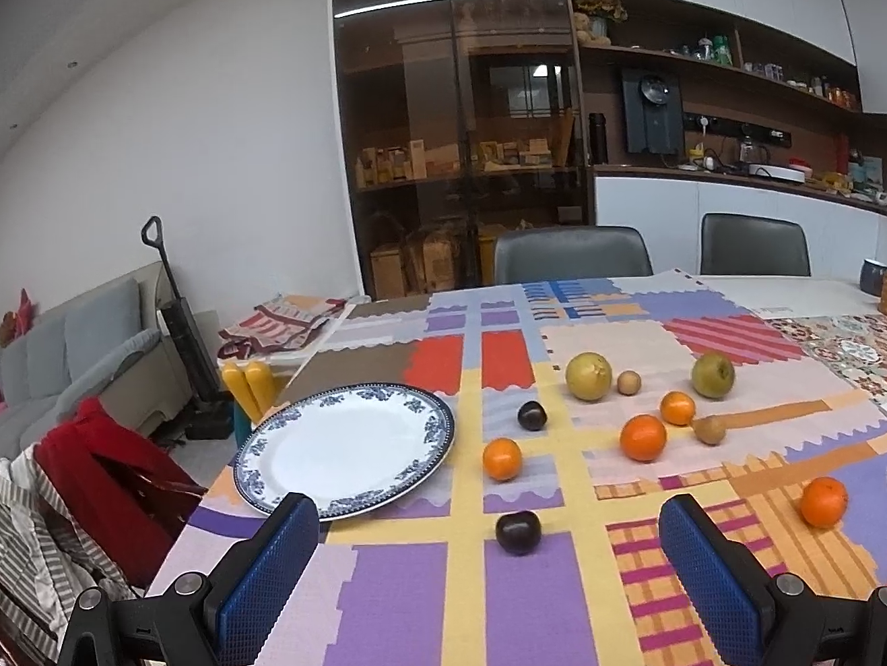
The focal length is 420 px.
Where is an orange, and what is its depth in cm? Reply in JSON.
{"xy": [645, 433], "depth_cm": 31.3}
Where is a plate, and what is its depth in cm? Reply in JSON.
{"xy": [353, 449], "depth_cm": 36.8}
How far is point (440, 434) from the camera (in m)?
0.364
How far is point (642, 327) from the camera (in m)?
0.585
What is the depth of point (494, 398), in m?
0.439
